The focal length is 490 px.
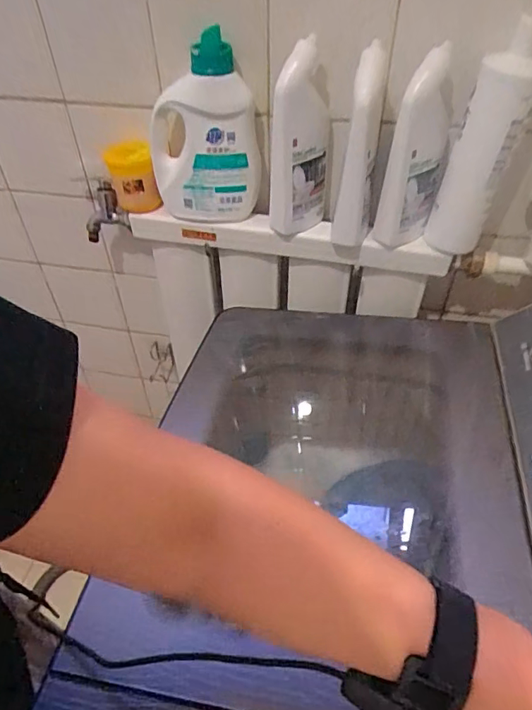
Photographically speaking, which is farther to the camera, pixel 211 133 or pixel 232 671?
pixel 211 133

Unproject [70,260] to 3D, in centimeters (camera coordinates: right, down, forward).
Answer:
(-39.9, -19.3, 100.6)

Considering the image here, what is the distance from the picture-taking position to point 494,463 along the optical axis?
89.6cm

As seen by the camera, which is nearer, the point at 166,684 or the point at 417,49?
the point at 166,684

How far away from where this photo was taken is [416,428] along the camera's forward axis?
90.2cm

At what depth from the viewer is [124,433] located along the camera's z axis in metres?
0.252

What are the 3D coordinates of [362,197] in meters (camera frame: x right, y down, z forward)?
(0.130, -0.212, 0.666)

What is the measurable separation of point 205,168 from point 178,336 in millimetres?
448

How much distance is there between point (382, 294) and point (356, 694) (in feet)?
1.984

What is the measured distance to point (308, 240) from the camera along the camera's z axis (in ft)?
2.450

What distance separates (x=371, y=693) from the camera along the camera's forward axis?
30.9 cm

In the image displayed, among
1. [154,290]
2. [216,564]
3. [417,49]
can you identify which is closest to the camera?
[216,564]

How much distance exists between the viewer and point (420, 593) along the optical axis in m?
0.290

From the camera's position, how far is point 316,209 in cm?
74.5

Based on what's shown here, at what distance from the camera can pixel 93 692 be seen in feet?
1.340

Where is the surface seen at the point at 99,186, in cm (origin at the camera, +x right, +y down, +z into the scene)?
(-28.5, -28.8, 84.4)

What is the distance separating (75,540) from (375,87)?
59.8cm

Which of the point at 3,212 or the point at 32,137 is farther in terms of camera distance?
the point at 3,212

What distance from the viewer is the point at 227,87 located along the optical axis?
24.46 inches

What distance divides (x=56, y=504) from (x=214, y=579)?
3.78 inches

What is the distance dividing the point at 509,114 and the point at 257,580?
0.564 m

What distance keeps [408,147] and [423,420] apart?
478 mm

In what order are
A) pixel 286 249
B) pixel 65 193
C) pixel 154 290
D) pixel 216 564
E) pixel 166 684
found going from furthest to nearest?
pixel 154 290 → pixel 65 193 → pixel 286 249 → pixel 166 684 → pixel 216 564
